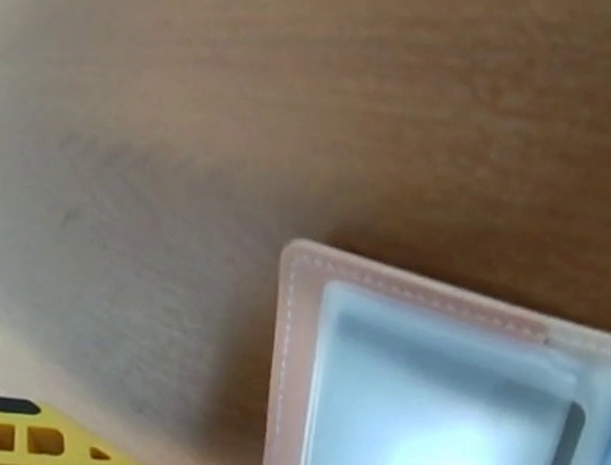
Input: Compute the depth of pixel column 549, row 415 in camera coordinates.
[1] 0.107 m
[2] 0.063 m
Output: [1] 0.107 m
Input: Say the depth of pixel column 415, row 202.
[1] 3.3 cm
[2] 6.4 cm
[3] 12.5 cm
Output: [3] 12.5 cm
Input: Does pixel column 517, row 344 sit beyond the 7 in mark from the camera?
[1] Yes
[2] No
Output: [2] No
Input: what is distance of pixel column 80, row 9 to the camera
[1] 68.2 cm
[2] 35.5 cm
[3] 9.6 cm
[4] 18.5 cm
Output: [4] 18.5 cm
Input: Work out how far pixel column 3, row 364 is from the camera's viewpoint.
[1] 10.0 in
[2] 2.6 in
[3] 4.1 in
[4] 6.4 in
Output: [1] 10.0 in
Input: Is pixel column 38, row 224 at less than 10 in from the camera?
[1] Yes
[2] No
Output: [1] Yes
